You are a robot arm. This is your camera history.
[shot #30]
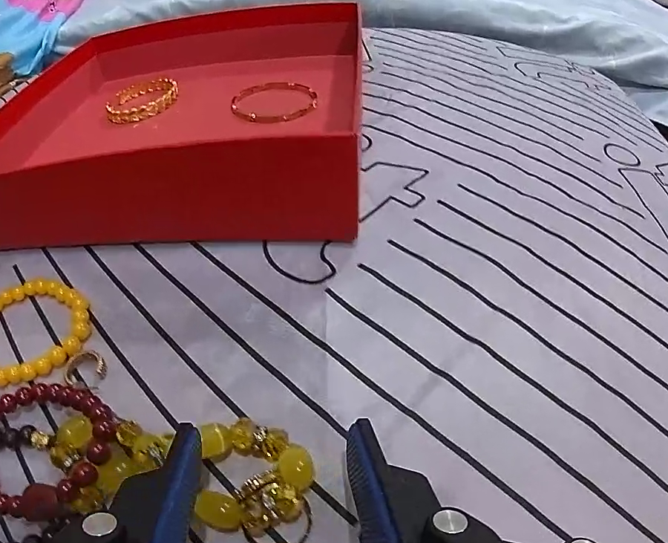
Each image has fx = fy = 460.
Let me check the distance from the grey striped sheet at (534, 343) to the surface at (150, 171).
Approx. 0.156 m
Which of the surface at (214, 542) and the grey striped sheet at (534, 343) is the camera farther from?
The grey striped sheet at (534, 343)
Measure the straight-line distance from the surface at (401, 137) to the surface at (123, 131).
Approx. 0.186 m
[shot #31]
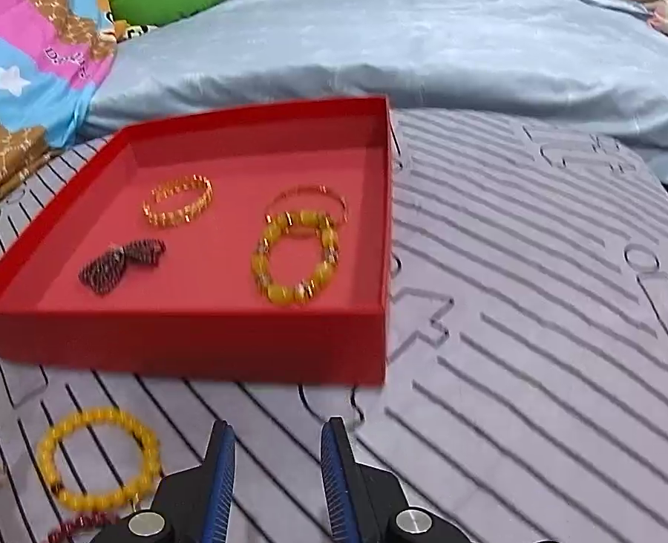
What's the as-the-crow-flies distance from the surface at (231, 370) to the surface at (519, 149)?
Approx. 0.302 m
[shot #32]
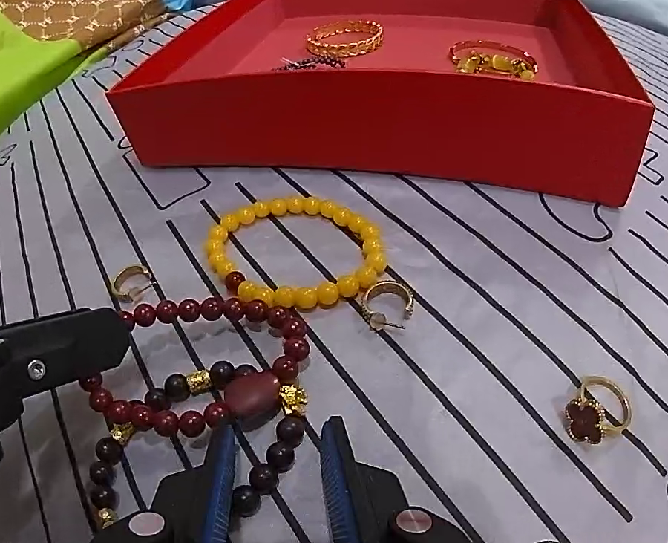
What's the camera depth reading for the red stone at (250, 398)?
Approx. 0.124 m
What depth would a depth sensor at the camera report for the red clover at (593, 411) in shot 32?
Approx. 0.107 m
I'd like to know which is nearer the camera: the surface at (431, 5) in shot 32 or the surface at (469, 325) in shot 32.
The surface at (469, 325) in shot 32
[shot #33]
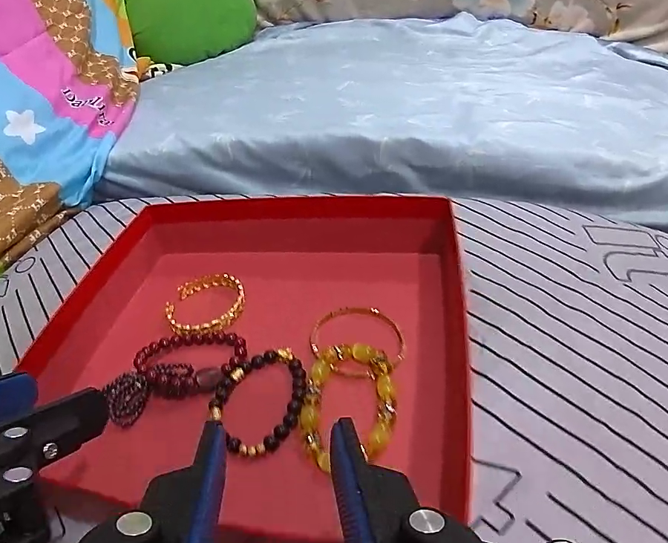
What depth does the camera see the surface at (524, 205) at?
Approx. 0.392 m
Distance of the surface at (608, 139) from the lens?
Approx. 0.450 m
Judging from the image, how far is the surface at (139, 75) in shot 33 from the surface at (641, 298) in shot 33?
Approx. 0.974 m
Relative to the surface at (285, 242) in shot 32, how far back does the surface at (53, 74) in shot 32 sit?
Approx. 0.194 m
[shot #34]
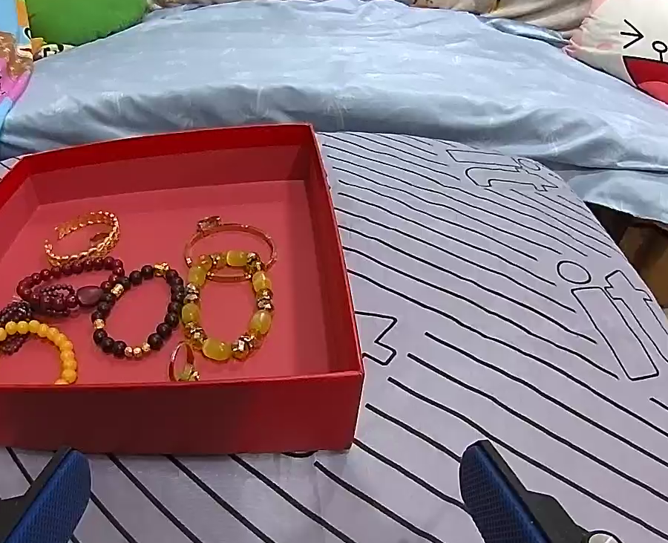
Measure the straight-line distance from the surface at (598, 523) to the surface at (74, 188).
Approx. 0.412 m
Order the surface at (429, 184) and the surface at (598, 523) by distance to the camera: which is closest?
The surface at (598, 523)
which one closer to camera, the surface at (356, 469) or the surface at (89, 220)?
The surface at (356, 469)
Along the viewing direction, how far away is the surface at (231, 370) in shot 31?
Approx. 0.203 m
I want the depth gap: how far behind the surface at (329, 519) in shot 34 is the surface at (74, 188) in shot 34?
Approx. 0.176 m
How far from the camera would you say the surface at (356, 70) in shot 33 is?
Approx. 0.699 m
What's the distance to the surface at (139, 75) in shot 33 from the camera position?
Approx. 0.873 m
